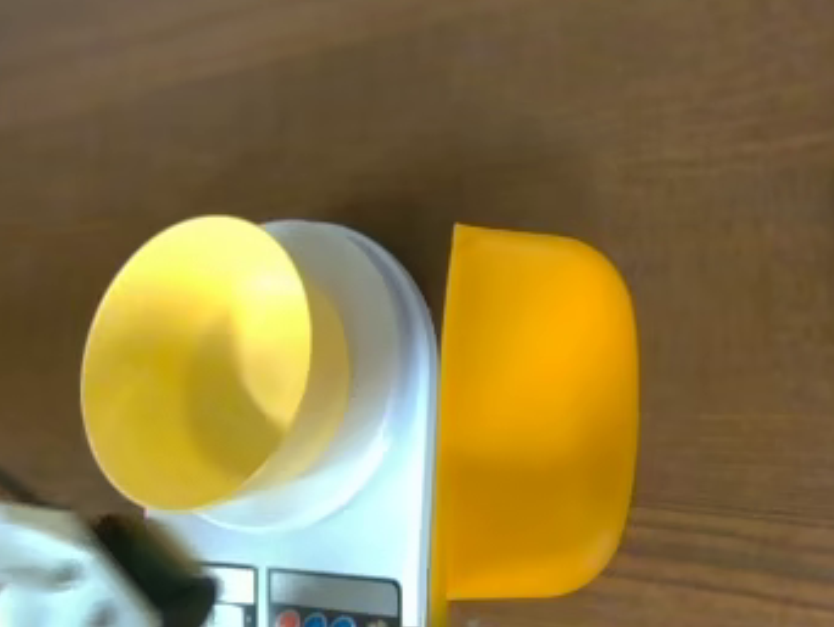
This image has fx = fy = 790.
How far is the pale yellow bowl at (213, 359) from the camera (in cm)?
33.1
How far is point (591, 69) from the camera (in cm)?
36.0
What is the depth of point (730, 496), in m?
0.299
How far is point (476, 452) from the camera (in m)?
0.101
